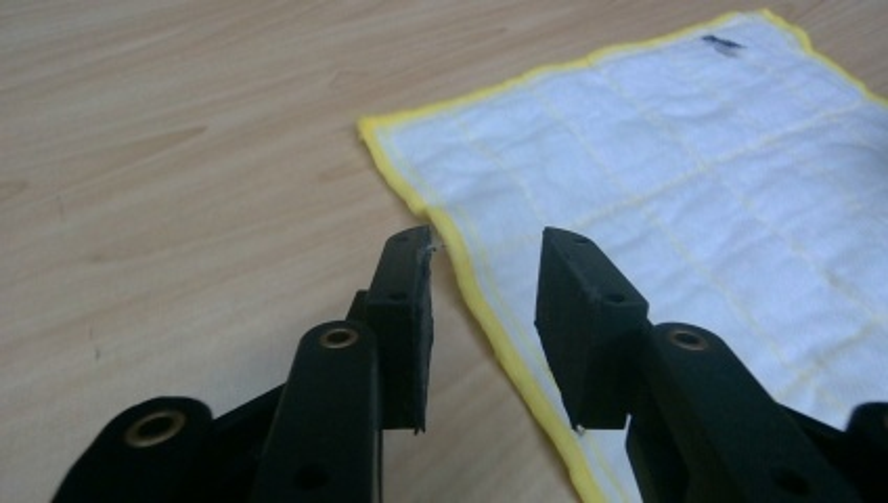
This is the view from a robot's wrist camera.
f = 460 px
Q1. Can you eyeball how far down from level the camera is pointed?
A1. about 57 degrees

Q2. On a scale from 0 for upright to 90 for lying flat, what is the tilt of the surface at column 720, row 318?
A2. about 90 degrees

